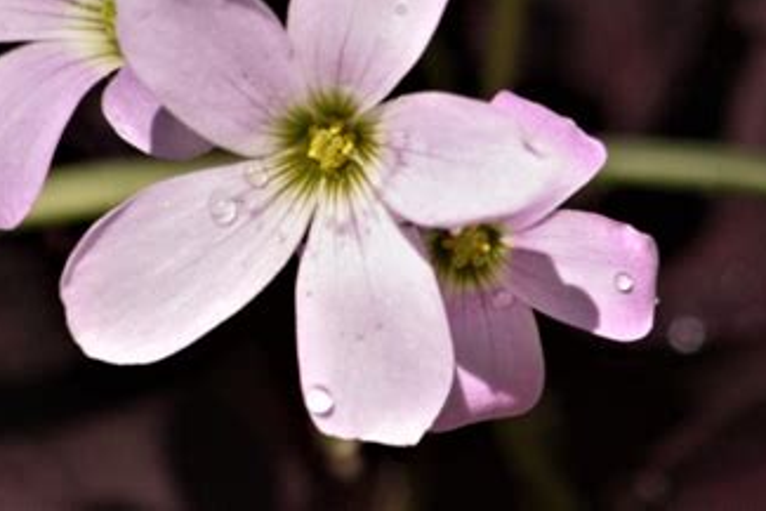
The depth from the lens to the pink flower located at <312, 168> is 12.4 centimeters.
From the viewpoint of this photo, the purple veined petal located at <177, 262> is 11.7 centimeters away.
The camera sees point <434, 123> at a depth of 11.5 centimeters.
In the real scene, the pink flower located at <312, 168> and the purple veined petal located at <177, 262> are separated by 1.1 centimeters, point to point.
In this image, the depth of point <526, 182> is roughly 11.1 centimeters.
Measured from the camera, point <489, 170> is 11.2 centimeters away.
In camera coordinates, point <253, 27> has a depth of 11.5 centimeters.
